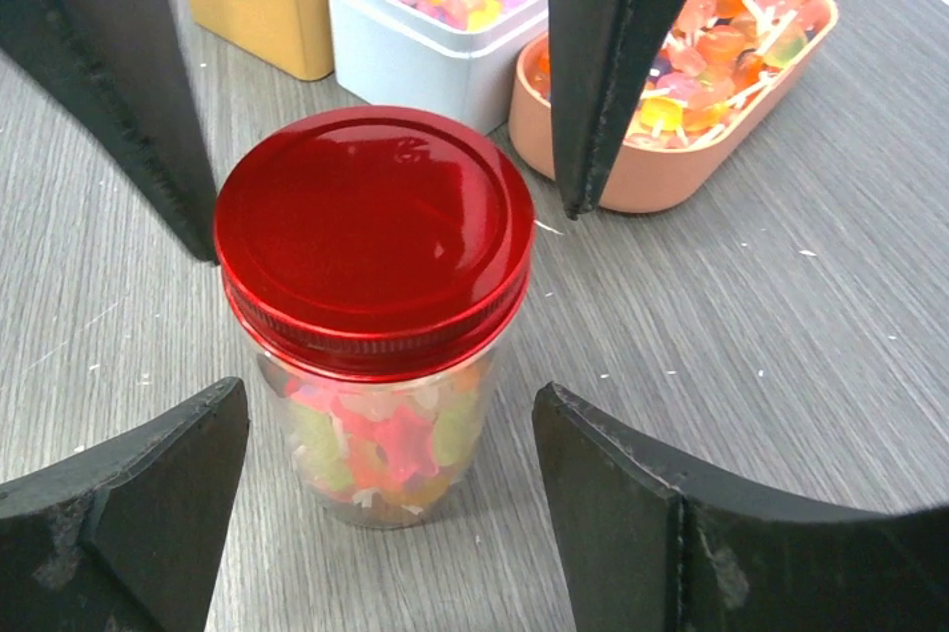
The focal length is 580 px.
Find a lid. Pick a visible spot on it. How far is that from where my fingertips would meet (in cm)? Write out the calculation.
Where the fingertips would meet: pixel (388, 396), depth ≈ 14.9 cm
Lid: pixel (373, 206), depth ≈ 11.1 cm
Forward = object depth − fingertip depth = 11.1 − 14.9 = -3.8 cm
Right of the fingertips ≈ -0.2 cm
Down from the fingertips ≈ -4.1 cm
Distance = √(forward² + right² + down²) = √((-3.8)² + (-0.2)² + (-4.1)²) = 5.6 cm
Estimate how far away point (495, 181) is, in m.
0.115
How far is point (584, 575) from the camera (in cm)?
10.9
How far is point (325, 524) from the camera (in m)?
0.195
